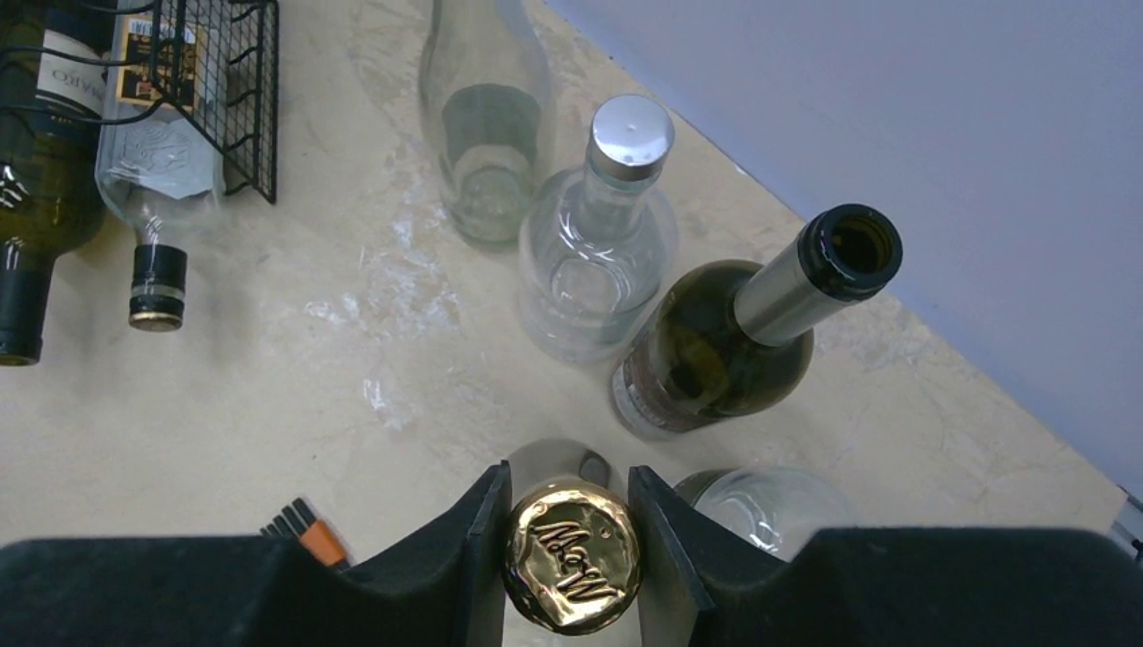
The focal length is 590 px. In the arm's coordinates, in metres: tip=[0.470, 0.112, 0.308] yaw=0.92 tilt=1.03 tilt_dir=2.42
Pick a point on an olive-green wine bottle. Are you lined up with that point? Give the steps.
Olive-green wine bottle: at (49, 194)
Where the gripper would land if lowered vertically: (572, 474)
Offset right in the picture ≈ -0.319 m
Offset up in the picture ≈ 0.189 m
Picture right, in the arm's axes = (cos(yaw), sin(yaw)) = (cos(0.92), sin(0.92)) = (0.606, 0.796)
Picture up, in the arm's axes = (-sin(yaw), cos(yaw)) = (-0.796, 0.606)
Move = offset right × picture right + offset up × picture up = -0.319 × (0.606, 0.796) + 0.189 × (-0.796, 0.606) = (-0.344, -0.139) m
New position = tip + move = (0.470, 0.112) + (-0.344, -0.139) = (0.126, -0.027) m
Length of the move = √((-0.344)² + (-0.139)²) = 0.371 m
Lined up (within 0.02 m)? 0.371 ≥ 0.02, so no
